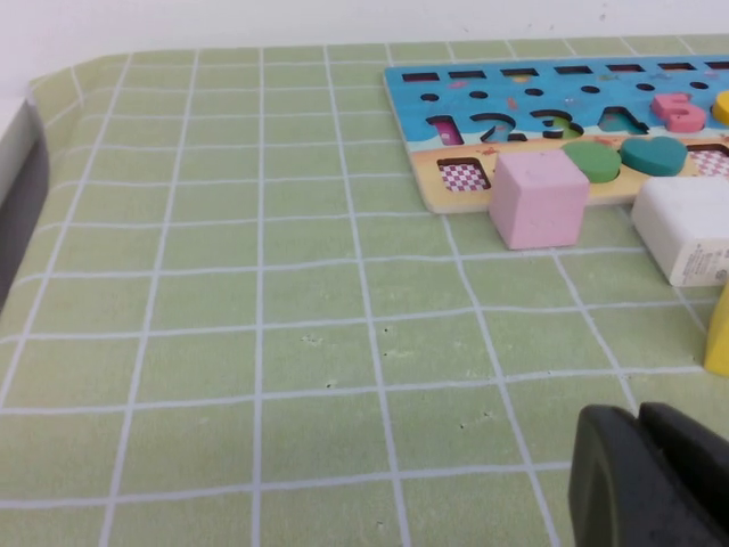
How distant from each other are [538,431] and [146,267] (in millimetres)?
197

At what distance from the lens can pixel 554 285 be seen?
33.1 centimetres

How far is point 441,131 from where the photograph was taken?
441 millimetres

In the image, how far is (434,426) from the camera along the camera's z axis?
26.3 centimetres

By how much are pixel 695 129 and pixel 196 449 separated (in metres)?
0.357

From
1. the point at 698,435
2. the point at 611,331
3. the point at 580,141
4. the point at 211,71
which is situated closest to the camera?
the point at 698,435

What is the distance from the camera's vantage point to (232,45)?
1.809 feet

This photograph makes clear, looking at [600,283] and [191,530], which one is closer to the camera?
[191,530]

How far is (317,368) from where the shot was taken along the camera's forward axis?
11.28 inches

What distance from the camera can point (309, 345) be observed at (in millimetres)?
297

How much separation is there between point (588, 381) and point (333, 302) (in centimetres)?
11.6

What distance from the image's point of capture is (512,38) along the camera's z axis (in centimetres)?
57.8

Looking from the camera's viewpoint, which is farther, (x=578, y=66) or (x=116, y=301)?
(x=578, y=66)

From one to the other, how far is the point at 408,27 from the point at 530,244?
0.285m

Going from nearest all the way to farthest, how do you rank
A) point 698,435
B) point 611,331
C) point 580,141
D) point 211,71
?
point 698,435 < point 611,331 < point 580,141 < point 211,71

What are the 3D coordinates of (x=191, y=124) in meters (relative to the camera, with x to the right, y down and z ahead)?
(-0.113, -0.101, 0.451)

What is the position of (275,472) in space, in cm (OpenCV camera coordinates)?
(-3.3, 6.8, 24.7)

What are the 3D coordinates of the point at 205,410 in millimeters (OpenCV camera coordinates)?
(-62, 51, 269)

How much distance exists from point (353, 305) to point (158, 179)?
15.6cm

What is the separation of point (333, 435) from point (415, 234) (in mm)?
137

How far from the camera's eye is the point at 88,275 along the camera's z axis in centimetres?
33.1

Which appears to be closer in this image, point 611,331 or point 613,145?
point 611,331

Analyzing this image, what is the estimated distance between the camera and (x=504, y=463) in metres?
0.251
